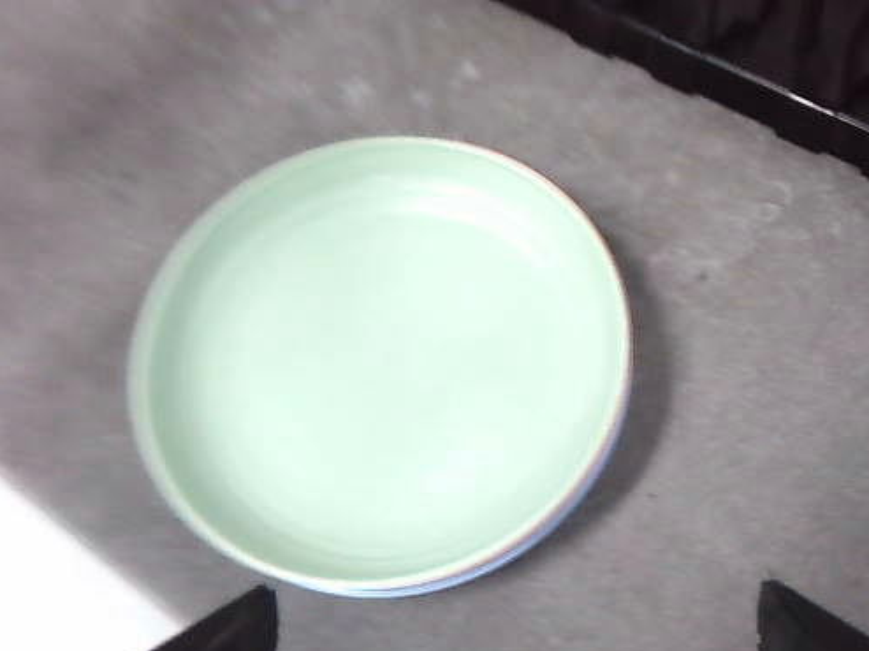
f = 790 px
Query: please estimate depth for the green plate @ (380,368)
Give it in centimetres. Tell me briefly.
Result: 35.4 cm from the camera.
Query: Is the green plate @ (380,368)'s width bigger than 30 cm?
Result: no
